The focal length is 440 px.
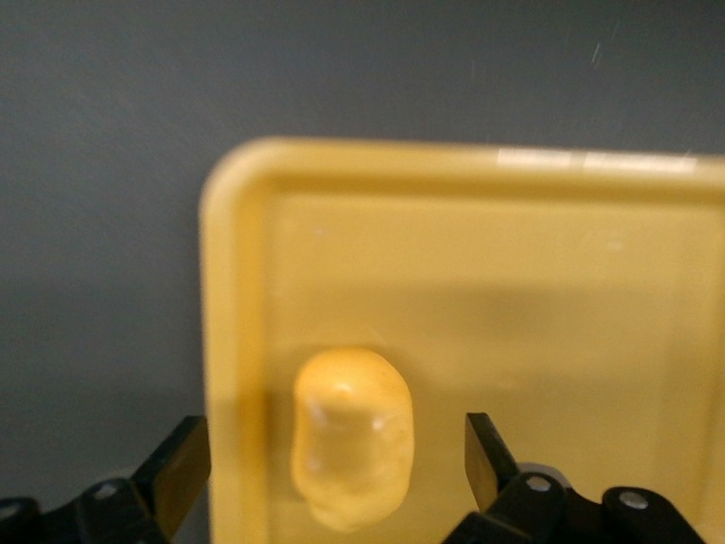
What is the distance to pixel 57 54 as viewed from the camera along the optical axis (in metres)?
0.21

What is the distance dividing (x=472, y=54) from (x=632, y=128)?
3.95 inches

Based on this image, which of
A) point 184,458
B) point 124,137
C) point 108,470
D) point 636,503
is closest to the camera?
point 636,503

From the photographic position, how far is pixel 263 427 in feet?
0.80

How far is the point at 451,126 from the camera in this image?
0.23 metres

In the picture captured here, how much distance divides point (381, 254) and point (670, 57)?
193 millimetres

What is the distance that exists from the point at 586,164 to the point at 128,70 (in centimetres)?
23.3

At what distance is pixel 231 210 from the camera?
20.7 centimetres

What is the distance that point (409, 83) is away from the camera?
0.23m

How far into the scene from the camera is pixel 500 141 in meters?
0.24

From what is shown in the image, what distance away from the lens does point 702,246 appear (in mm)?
257

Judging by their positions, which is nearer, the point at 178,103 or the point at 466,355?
the point at 178,103

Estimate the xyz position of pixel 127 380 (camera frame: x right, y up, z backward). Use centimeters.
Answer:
(-13.0, -5.6, -23.8)

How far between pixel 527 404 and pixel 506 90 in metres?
0.18

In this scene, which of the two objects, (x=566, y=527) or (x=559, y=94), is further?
(x=559, y=94)

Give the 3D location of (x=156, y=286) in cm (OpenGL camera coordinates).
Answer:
(-11.1, -0.5, -23.2)

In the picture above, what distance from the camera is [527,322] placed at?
0.25 metres

